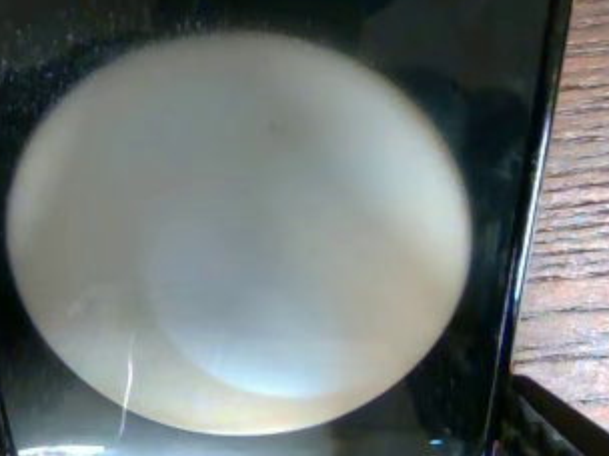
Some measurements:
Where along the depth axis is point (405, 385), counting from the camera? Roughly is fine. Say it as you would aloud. Nine centimetres.
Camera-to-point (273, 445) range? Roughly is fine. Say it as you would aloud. Nine centimetres.
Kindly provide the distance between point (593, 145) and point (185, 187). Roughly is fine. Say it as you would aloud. Five centimetres.
